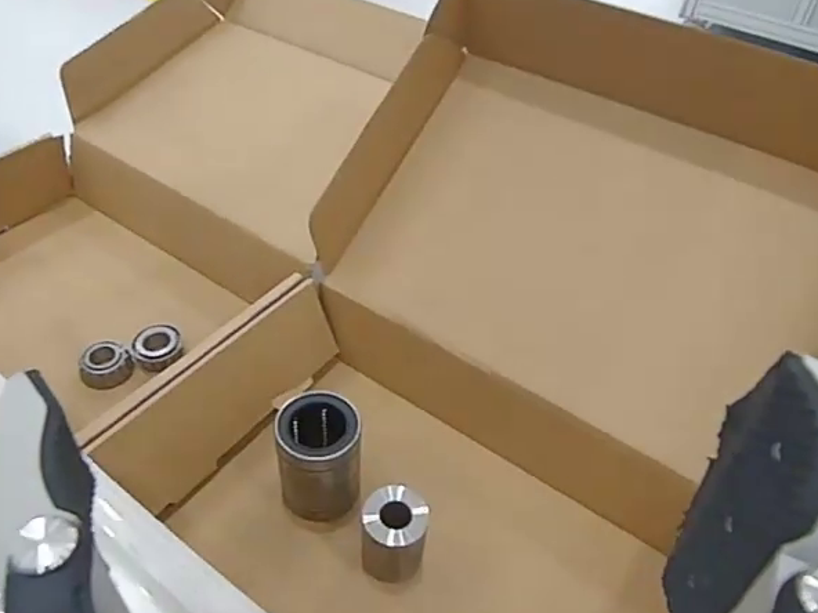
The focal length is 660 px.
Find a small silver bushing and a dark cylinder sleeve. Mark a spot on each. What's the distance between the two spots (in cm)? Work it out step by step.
Small silver bushing: pixel (398, 537), depth ≈ 35.8 cm
Dark cylinder sleeve: pixel (318, 457), depth ≈ 36.9 cm
Difference across the image ≈ 6.1 cm
Depth difference = 36.9 - 35.8 = 1.1 cm
Distance = √(difference across the image² + depth difference²) = √(6.1² + 1.1²) = 6.2 cm
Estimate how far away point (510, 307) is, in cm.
42.5
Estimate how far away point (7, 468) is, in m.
0.094
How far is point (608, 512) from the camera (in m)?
0.416
